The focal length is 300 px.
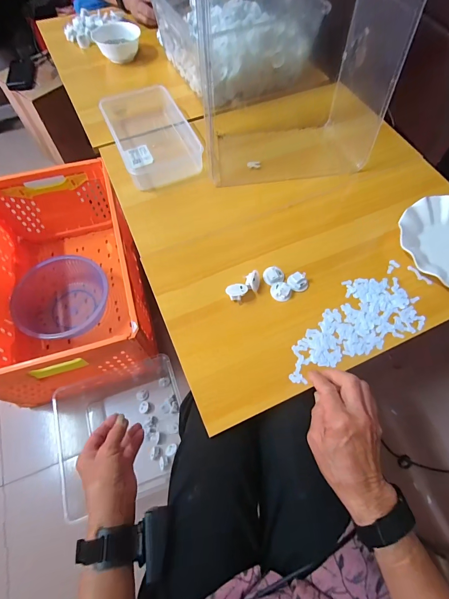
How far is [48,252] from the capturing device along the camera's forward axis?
1.14 metres

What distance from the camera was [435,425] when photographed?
85.2 cm

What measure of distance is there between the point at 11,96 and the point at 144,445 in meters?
1.28

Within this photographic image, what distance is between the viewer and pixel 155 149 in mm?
620

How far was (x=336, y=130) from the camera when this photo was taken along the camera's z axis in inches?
24.39

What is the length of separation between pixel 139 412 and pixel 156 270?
53.0cm

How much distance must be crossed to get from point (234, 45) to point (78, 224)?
78.1cm

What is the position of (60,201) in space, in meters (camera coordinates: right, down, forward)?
(-0.544, -0.325, 1.004)

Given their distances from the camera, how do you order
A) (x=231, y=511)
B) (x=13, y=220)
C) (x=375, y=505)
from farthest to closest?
(x=13, y=220)
(x=231, y=511)
(x=375, y=505)

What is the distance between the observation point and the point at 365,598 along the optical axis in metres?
0.34

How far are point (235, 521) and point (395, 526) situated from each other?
0.19 meters

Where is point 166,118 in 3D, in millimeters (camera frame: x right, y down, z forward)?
(-128, -399, 665)

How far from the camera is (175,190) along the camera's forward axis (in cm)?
57.6

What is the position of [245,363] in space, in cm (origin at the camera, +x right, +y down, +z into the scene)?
(3.0, 9.1, 42.9)

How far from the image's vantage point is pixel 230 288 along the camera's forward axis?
18.23 inches

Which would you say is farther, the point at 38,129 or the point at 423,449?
the point at 38,129

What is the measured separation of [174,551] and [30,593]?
0.77 metres

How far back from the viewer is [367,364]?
2.981 feet

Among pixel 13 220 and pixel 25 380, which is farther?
pixel 13 220

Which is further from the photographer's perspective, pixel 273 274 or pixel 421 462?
pixel 421 462

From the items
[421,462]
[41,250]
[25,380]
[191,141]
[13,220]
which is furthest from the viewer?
[41,250]

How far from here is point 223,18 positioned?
633 mm

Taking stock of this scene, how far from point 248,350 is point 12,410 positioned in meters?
0.83
